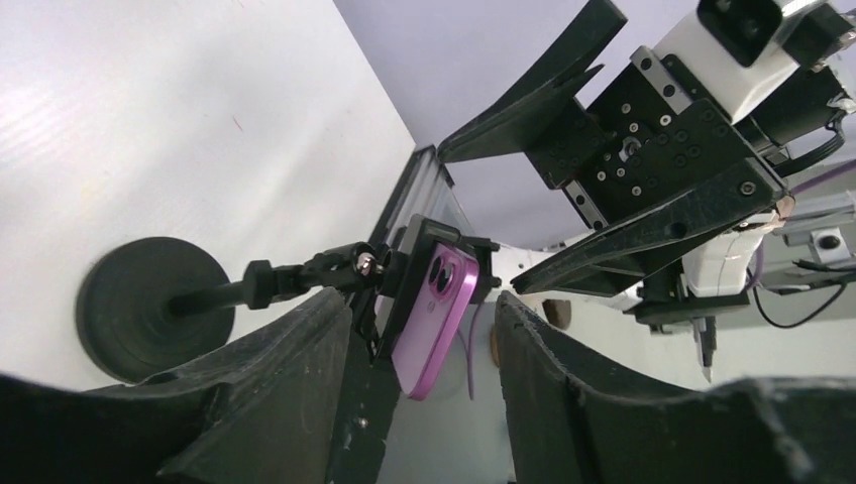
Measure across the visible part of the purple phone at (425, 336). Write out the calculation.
Physical size ≈ 7.0 cm
Opposite edges: (403, 390), (462, 251)
Size in pixels = √((462 − 403)² + (390 − 251)²) = 151 px
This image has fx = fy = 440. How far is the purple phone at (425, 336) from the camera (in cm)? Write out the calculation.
Depth = focal length × physical size ÷ size in pixels = 440 × 7.0 ÷ 151 = 20.4 cm
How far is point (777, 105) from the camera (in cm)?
24.3
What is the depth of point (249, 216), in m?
0.425
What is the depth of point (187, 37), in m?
0.402
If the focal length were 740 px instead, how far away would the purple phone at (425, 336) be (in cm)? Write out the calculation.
Depth = focal length × physical size ÷ size in pixels = 740 × 7.0 ÷ 151 = 34.3 cm
